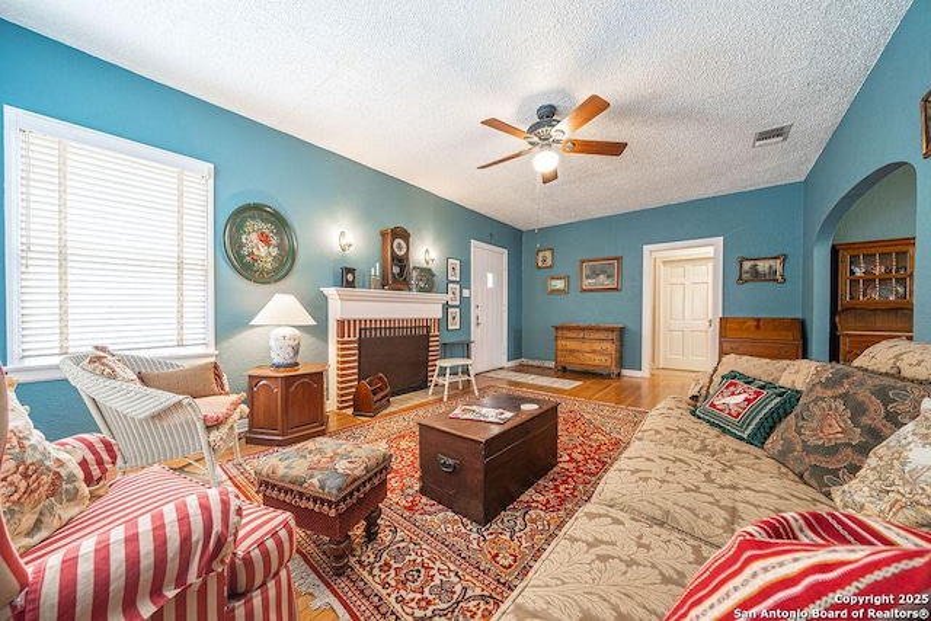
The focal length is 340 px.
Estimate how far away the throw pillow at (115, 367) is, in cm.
175.9
